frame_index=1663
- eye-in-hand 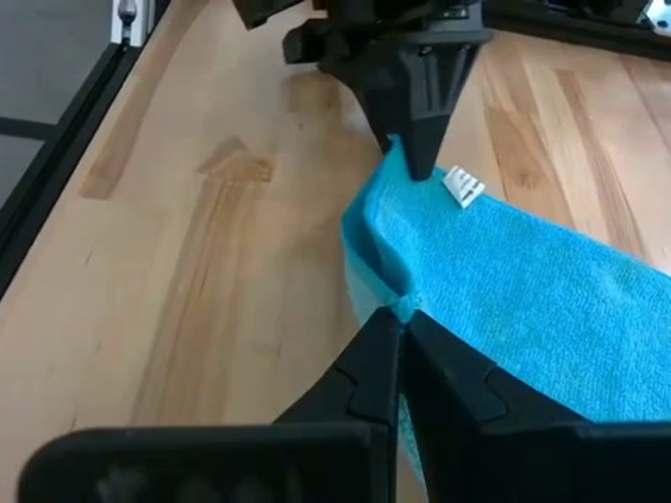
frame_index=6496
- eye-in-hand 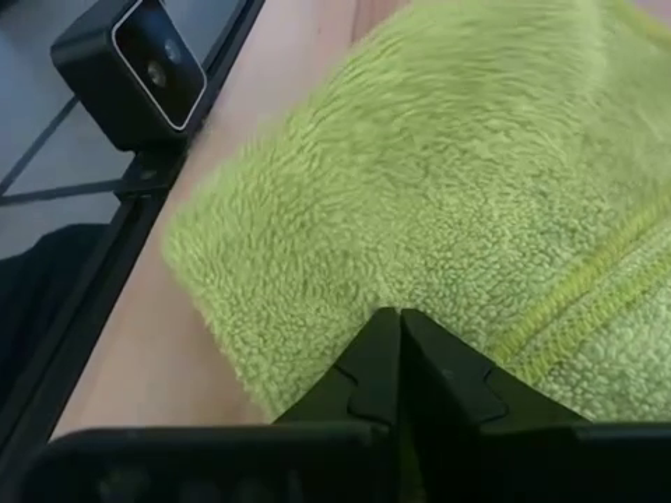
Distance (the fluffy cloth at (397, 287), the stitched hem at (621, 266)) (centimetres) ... 5.5
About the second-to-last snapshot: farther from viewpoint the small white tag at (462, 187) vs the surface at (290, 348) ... small white tag at (462, 187)
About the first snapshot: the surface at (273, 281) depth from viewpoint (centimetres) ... 21.2
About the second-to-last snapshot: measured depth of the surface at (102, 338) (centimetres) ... 18.7
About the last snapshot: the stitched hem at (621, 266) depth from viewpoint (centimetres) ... 10.5
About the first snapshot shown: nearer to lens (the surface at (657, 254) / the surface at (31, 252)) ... surface at (31, 252)
